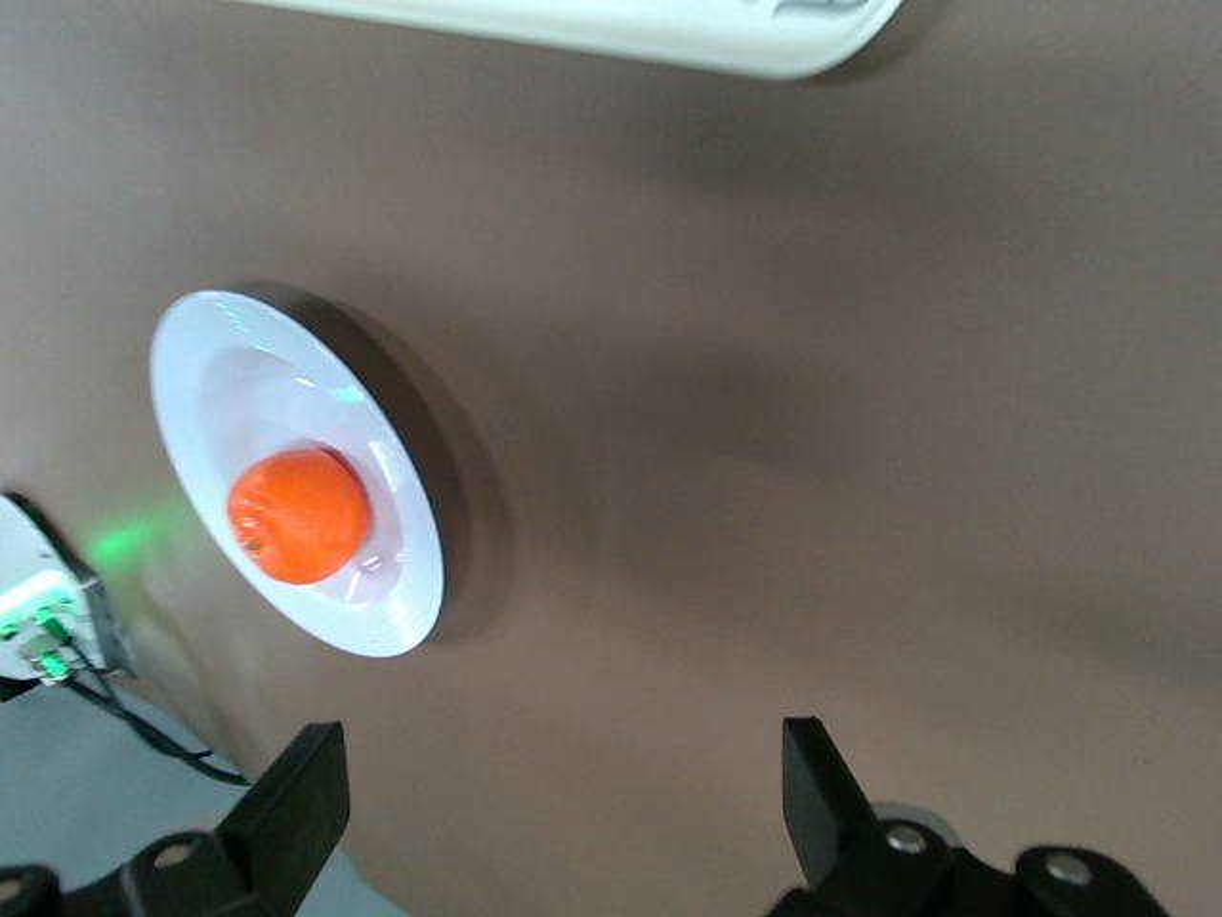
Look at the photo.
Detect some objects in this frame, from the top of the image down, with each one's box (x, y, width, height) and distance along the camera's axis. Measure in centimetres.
white plate: [151, 290, 292, 367], 40.7 cm
orange fruit: [227, 449, 143, 136], 37.9 cm

